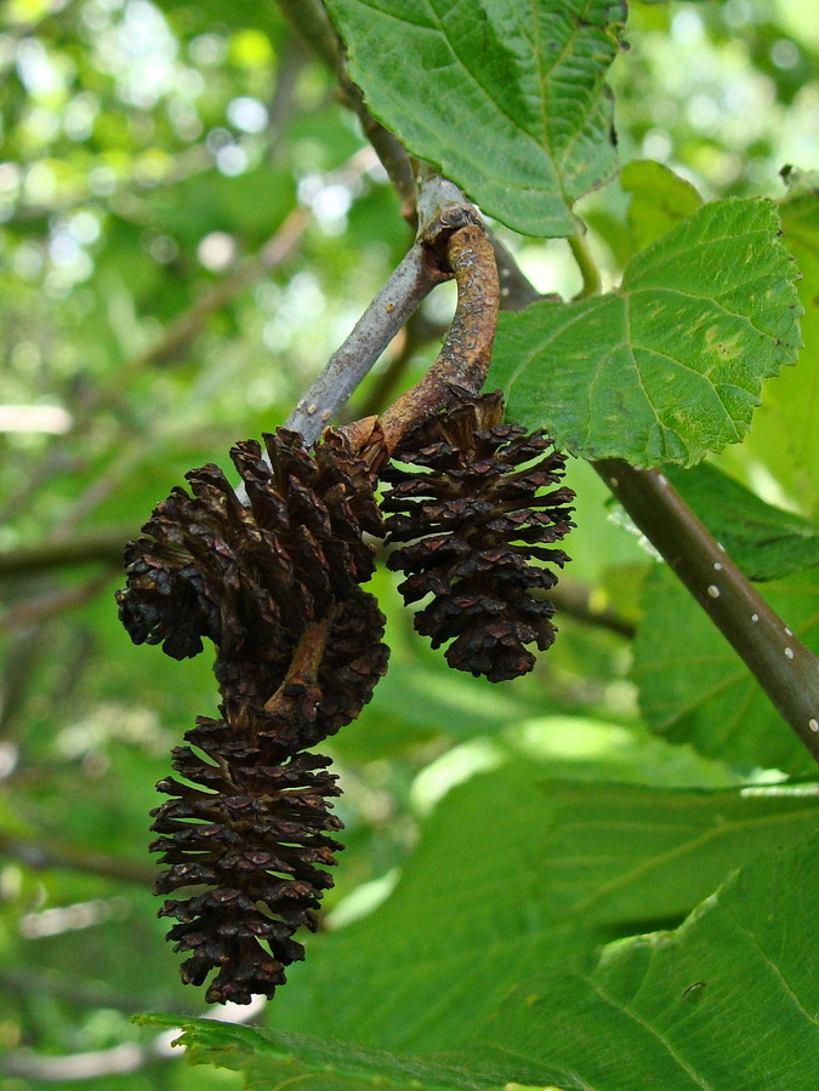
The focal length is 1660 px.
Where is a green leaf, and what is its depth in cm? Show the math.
Location: (659, 344)
Endpoints: (521, 422), (792, 264)
Span in pixels = sqrt((792 - 521)**2 + (422 - 264)**2) = 314 px
True span ~ 2.5 cm
Distance from the camera = focal length * true span / span in pixels = 1660 * 2.5 / 314 = 13.2 cm
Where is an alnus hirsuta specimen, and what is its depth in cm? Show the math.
Location: (263, 686)
Endpoints: (234, 997), (283, 429)
Span in pixels = sqrt((283 - 234)**2 + (997 - 429)**2) = 570 px
True span ~ 4.2 cm
Distance from the camera = focal length * true span / span in pixels = 1660 * 4.2 / 570 = 12.2 cm
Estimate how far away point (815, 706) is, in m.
0.132
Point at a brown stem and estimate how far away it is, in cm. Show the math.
Location: (459, 337)
Endpoints: (391, 451), (490, 245)
Span in pixels = sqrt((490 - 391)**2 + (451 - 245)**2) = 229 px
True span ~ 1.7 cm
Distance from the camera = focal length * true span / span in pixels = 1660 * 1.7 / 229 = 12.3 cm
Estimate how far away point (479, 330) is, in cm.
12.5
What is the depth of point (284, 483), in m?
0.120
